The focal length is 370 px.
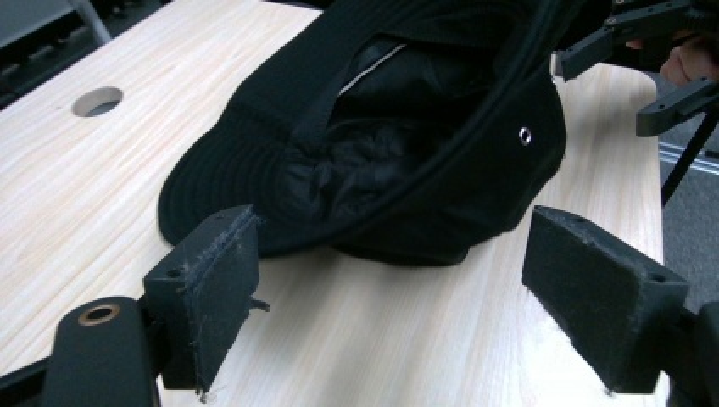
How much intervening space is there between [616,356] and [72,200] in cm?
36.3

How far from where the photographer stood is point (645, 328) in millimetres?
65

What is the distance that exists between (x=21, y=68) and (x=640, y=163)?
5.989 feet

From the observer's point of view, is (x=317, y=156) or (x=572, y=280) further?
(x=317, y=156)

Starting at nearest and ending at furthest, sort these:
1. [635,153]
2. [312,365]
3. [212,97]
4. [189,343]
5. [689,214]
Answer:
[189,343], [312,365], [635,153], [212,97], [689,214]

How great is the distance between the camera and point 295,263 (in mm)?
256

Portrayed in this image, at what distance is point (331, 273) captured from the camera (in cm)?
25.1

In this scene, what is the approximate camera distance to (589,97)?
353mm

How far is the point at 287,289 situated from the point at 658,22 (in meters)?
0.330

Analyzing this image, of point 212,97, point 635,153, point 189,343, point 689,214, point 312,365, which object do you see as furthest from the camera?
point 689,214

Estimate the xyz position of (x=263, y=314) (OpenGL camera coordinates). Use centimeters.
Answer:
(-6.1, -7.1, -23.5)

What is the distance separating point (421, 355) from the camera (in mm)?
217

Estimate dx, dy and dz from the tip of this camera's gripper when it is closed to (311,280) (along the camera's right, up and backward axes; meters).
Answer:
(-0.042, -0.044, -0.135)

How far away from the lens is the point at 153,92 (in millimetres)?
379

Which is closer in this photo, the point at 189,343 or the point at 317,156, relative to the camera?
the point at 189,343

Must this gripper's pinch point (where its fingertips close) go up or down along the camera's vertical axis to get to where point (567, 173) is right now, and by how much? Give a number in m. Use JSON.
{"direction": "up", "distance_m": 0.032}

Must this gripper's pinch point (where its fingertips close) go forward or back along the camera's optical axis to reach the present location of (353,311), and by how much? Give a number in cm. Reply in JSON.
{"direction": "forward", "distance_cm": 12.1}

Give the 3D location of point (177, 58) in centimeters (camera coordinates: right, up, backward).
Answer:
(-20.9, 16.6, -41.8)

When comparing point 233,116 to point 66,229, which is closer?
point 66,229

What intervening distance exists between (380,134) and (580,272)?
9.11 inches

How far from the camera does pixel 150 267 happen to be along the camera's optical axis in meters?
0.258

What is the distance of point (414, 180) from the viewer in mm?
158

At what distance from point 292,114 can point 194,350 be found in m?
0.281

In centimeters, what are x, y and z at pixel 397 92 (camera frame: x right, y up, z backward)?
(2.9, 8.6, -28.4)

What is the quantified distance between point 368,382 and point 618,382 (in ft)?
0.531

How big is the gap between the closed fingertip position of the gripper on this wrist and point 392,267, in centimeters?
14.4

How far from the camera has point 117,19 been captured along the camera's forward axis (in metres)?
1.477
